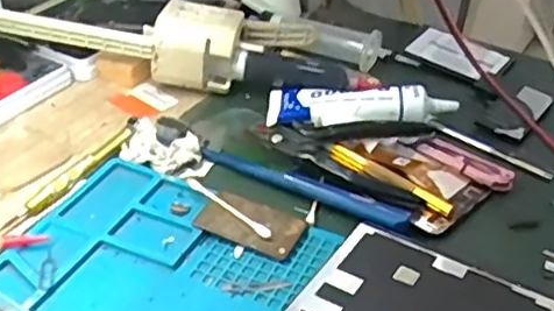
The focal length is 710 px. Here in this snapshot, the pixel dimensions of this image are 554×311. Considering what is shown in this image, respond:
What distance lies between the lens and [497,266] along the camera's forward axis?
1.293ft

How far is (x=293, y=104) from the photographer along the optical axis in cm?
51.8

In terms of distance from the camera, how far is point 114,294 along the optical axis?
1.250 feet

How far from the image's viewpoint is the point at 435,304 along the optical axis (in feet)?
1.214

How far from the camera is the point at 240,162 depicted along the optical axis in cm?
47.5

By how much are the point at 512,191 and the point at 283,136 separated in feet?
0.509

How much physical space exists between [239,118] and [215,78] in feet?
0.132

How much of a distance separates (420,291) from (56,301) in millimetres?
192

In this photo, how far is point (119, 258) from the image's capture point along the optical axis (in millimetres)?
404

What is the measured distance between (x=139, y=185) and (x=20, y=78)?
0.567 feet

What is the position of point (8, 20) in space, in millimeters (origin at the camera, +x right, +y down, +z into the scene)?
(-197, -99, 535)

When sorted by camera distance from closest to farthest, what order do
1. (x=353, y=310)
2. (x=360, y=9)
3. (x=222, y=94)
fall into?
(x=353, y=310), (x=222, y=94), (x=360, y=9)

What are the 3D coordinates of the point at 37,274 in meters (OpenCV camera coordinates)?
(-0.129, 0.064, 0.388)

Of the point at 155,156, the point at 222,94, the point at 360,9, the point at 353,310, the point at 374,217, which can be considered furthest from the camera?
the point at 360,9

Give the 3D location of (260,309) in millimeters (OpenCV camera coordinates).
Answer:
(-9, 81, 374)

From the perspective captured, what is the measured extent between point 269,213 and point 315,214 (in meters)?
0.032

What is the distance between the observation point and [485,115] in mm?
529

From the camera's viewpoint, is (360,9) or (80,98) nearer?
(80,98)

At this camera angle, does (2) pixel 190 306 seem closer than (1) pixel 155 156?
Yes

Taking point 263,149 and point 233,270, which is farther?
point 263,149

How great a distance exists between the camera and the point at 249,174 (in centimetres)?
46.8

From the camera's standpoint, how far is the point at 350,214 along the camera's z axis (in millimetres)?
437

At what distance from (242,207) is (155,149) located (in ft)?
0.286
